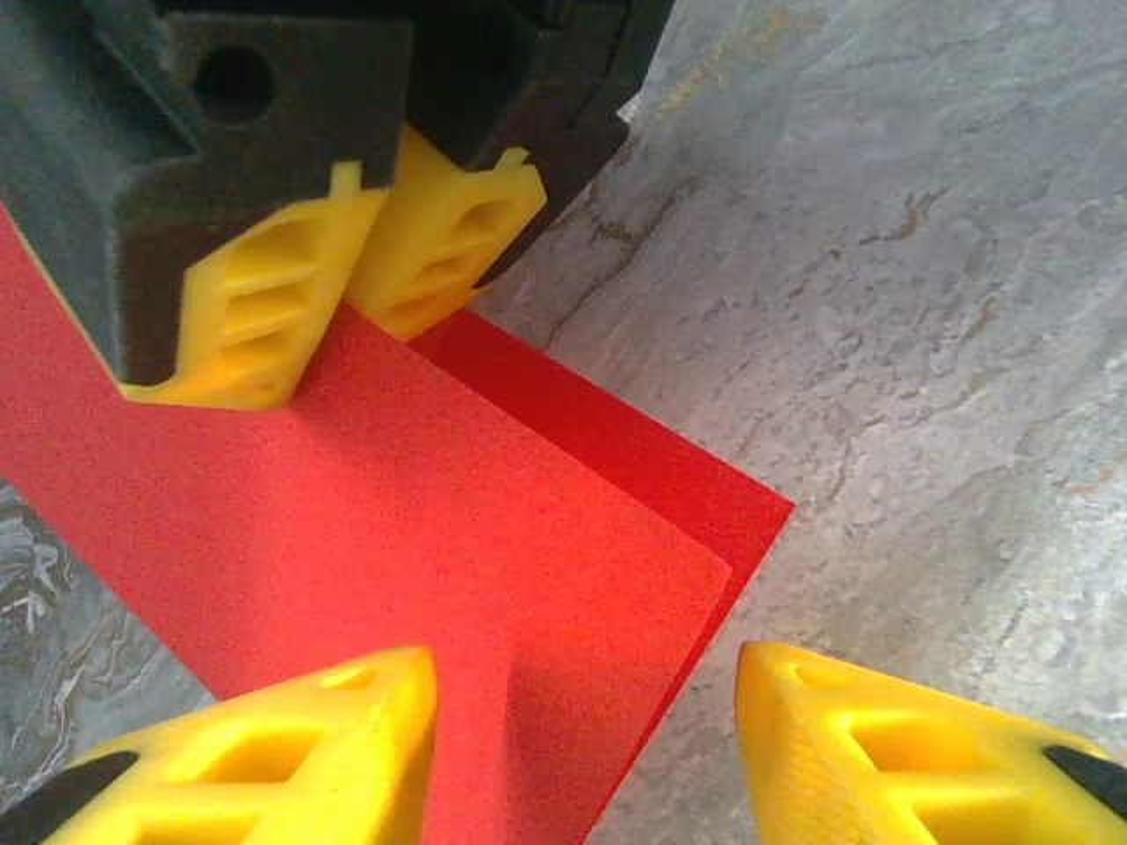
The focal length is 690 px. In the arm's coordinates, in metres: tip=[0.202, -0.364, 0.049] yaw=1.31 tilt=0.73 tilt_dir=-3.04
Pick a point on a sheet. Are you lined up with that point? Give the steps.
Sheet: at (353, 546)
Going straight down, the gripper lands at: (581, 683)
Offset right in the picture ≈ -0.037 m
Offset up in the picture ≈ 0.019 m
Picture right, in the arm's axes = (cos(yaw), sin(yaw)) = (cos(1.31), sin(1.31)) = (0.258, 0.966)
Picture up, in the arm's axes = (-sin(yaw), cos(yaw)) = (-0.966, 0.258)
Move = offset right × picture right + offset up × picture up = -0.037 × (0.258, 0.966) + 0.019 × (-0.966, 0.258) = (-0.028, -0.031) m
Goal = tip + move = (0.202, -0.364) + (-0.028, -0.031) = (0.174, -0.395) m
Length of the move = √((-0.028)² + (-0.031)²) = 0.042 m
Lined up (within 0.02 m)? 0.042 ≥ 0.02, so no
